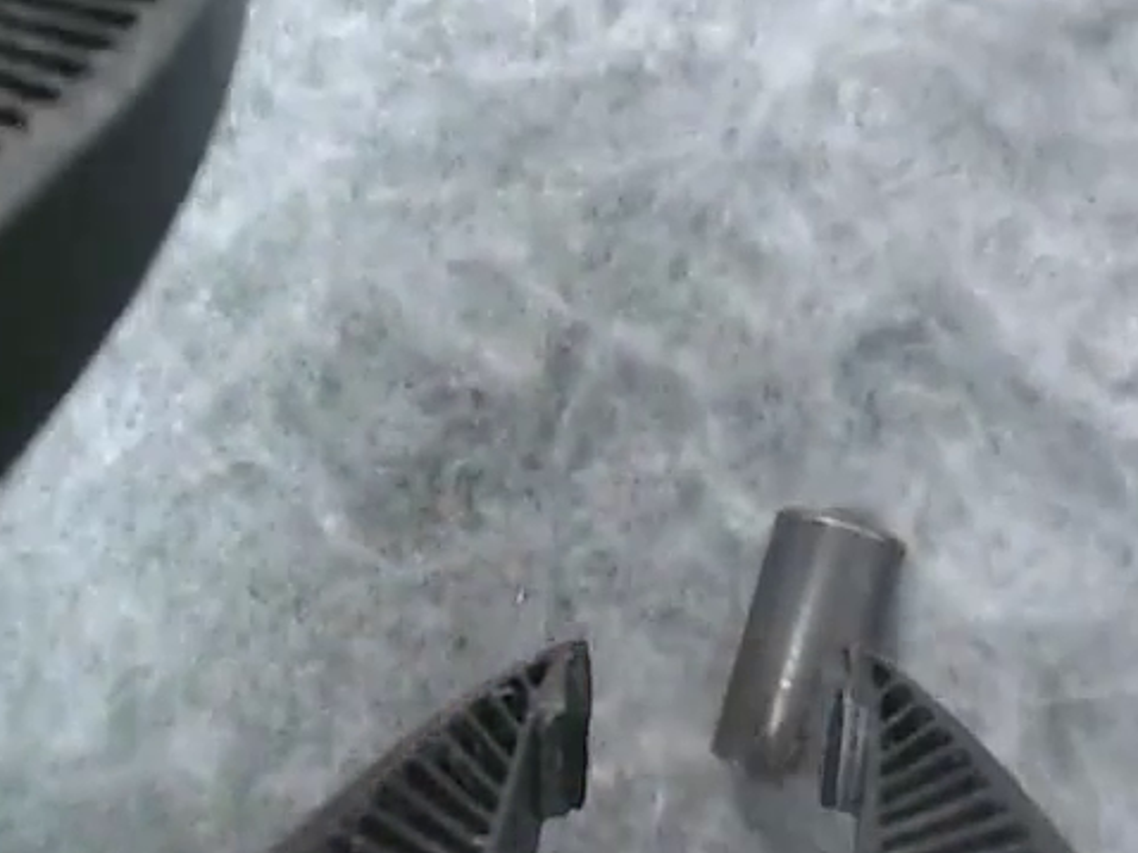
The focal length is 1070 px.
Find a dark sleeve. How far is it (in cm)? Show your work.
Position in the image: (813, 627)
Edge pixels: (779, 779), (853, 517)
Size in pixels = sqrt((853 - 779)^2 + (779 - 517)^2) = 272 px
True size: about 3.9 cm
Distance from the camera = focal length * true size / size in pixels = 1070 * 3.9 / 272 = 15.3 cm
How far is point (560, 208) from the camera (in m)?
0.17
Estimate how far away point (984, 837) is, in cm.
9.6
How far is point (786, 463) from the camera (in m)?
0.16
